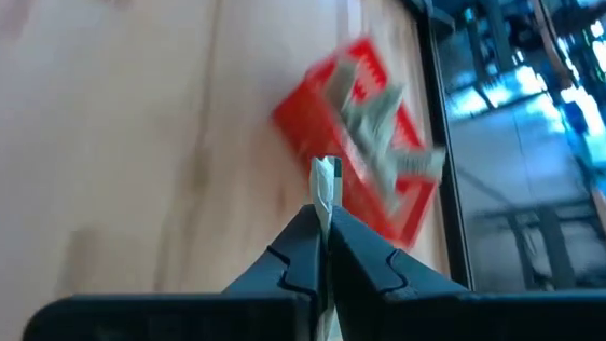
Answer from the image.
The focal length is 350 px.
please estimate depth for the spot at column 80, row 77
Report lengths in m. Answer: 0.177 m from the camera.
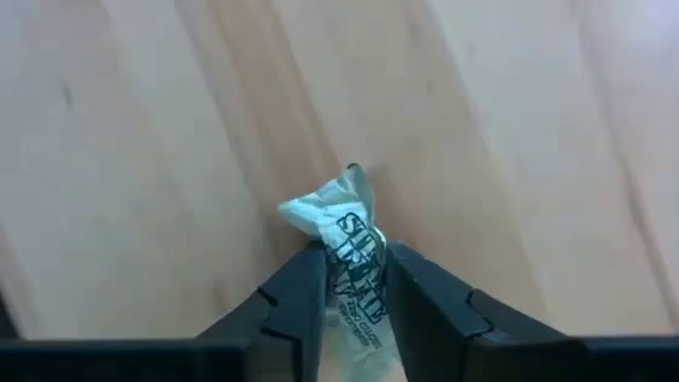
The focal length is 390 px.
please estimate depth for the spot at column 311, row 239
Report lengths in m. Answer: 0.111 m from the camera.
